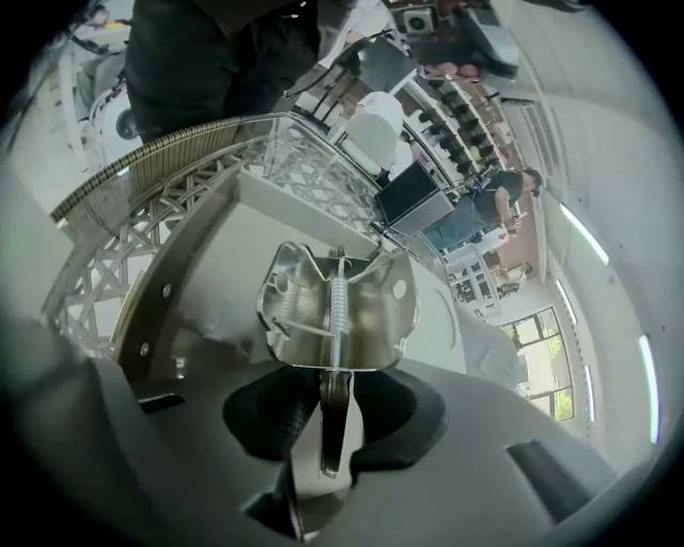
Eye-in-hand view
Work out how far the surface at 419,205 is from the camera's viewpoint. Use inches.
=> Approximately 9.8 in
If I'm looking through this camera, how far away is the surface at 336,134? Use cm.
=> Approximately 110.7 cm
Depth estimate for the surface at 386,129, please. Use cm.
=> Approximately 82.2 cm
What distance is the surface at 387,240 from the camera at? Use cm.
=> Approximately 28.2 cm
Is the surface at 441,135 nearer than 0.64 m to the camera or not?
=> No
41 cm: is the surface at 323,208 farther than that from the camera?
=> No
